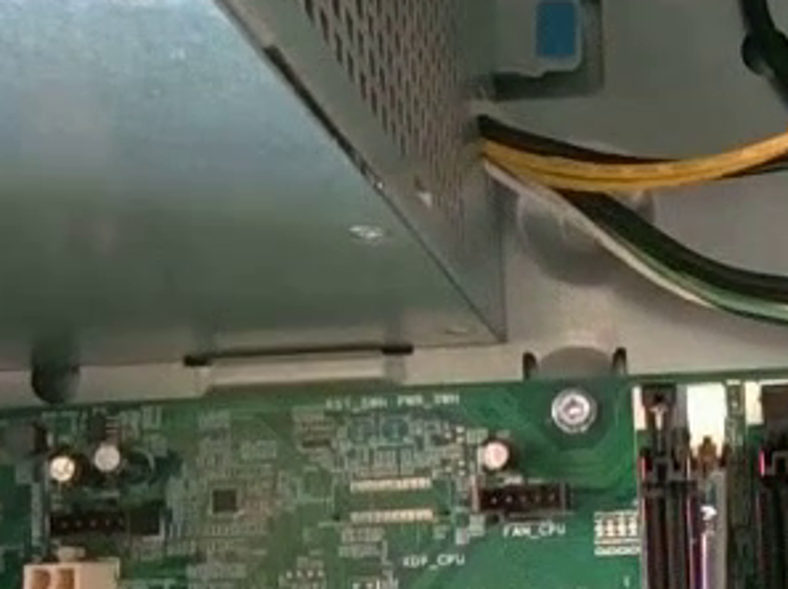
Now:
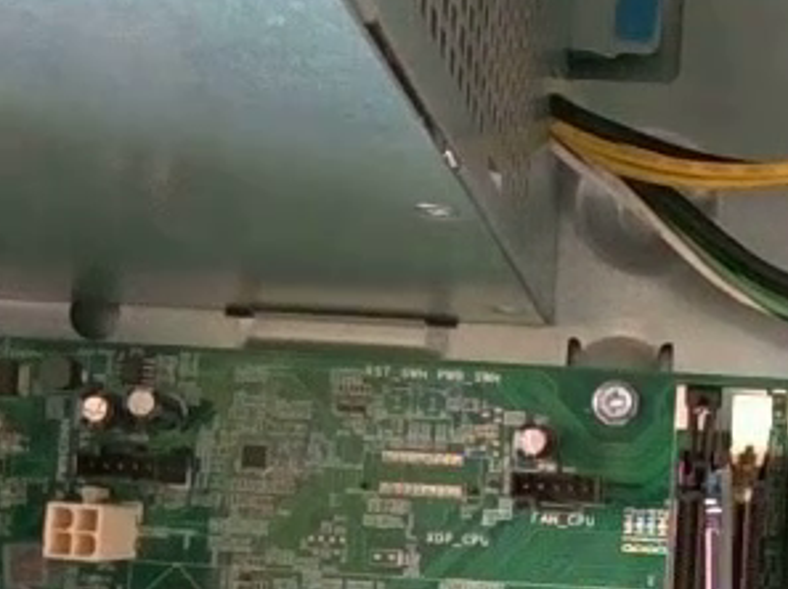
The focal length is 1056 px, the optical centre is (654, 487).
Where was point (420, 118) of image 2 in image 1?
[334, 139]
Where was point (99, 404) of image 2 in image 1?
[66, 464]
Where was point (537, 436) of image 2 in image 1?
[499, 450]
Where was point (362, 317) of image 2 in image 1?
[318, 353]
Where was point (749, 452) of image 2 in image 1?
[708, 443]
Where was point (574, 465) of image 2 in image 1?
[539, 476]
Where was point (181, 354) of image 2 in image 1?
[143, 408]
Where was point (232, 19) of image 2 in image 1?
[135, 57]
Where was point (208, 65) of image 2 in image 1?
[120, 106]
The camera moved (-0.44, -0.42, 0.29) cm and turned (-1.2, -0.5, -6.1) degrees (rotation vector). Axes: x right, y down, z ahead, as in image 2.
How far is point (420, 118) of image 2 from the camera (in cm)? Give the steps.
Match in image 1: (334, 139)
Lens distortion: small
Without the rotation = (334, 139) rotated by (1.2, 0.5, 6.1) degrees = (382, 83)
Parallax in x = 382 - 420 = -38 px
Pixels from centre = 382 - 654 = -272 px
Depth = (focal length * move right - pixels from centre * move ahead) / parallax = (1056 * (-0.44) - (-272) * 0.29) / (-38) = (-464.64 - (-78.88)) / (-38) = -385.76 / (-38) = 10.2 cm
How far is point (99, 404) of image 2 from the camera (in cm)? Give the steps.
Match in image 1: (66, 464)
Lens distortion: small
Without the rotation = (66, 464) rotated by (1.2, 0.5, 6.1) degrees = (84, 380)
Parallax in y = 380 - 404 = -24 px
Pixels from centre = 380 - 487 = -107 px
Depth = (focal length * move down - pixels from centre * move ahead) / parallax = (1056 * (-0.42) - (-107) * 0.29) / (-24) = (-443.52 - (-31.03)) / (-24) = -412.49 / (-24) = 17.2 cm
